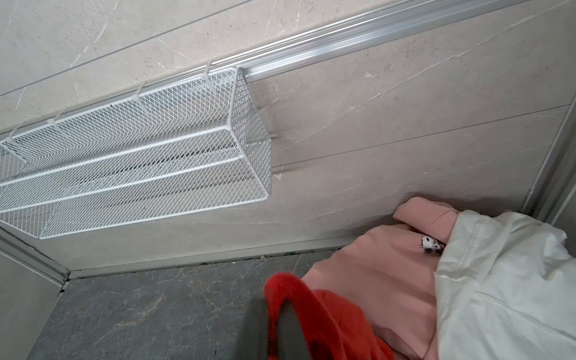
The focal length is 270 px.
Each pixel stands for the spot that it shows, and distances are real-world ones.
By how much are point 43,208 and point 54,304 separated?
1.634 feet

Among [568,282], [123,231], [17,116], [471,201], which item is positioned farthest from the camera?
[123,231]

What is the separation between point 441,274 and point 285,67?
341 mm

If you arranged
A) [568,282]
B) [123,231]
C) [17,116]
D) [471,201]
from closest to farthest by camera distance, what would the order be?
1. [568,282]
2. [17,116]
3. [471,201]
4. [123,231]

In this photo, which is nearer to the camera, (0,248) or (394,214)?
(394,214)

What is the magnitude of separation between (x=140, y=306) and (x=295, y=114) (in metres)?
0.573

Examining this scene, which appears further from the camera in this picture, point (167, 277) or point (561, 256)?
point (167, 277)

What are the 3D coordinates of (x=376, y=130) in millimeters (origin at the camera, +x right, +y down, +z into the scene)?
(138, -75, 429)

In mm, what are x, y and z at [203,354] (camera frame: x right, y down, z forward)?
(-167, 315, 543)

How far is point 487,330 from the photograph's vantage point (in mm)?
365

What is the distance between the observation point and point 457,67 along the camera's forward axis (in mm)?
358

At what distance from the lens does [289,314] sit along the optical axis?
86mm

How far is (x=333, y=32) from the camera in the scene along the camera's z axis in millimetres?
299

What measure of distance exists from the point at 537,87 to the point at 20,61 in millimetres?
713

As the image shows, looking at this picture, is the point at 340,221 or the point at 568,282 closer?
the point at 568,282

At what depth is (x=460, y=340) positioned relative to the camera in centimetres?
36.9

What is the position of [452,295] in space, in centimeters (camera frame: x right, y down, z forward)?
(21.7, 14.2, 38.9)

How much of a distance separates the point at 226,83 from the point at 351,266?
0.367 meters

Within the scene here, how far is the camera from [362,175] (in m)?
0.501

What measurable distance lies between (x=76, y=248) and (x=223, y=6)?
2.412 ft

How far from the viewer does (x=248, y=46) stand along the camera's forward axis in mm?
331

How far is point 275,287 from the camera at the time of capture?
0.087 meters

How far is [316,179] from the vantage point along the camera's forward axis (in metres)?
0.510
